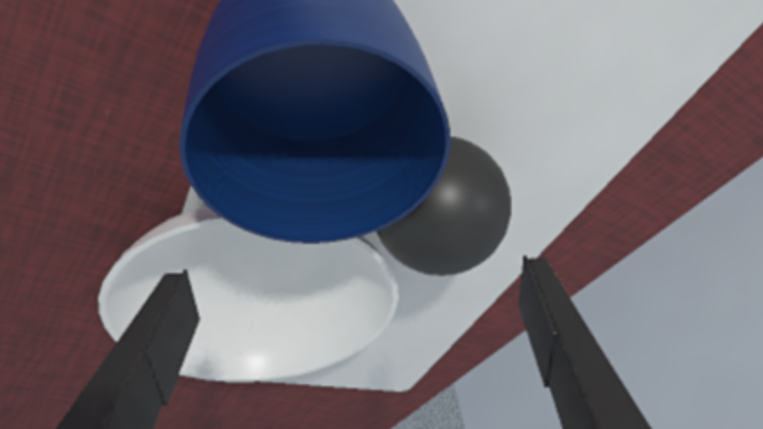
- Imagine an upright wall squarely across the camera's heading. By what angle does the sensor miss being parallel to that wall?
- about 42 degrees
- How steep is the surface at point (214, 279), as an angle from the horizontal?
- about 2 degrees
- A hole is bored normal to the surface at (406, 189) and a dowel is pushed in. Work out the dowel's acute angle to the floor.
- about 1 degree
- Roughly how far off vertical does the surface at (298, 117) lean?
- about 90 degrees
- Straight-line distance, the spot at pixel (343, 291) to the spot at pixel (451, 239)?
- about 121mm
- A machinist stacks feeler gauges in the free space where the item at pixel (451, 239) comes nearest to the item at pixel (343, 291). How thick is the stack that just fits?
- about 5mm
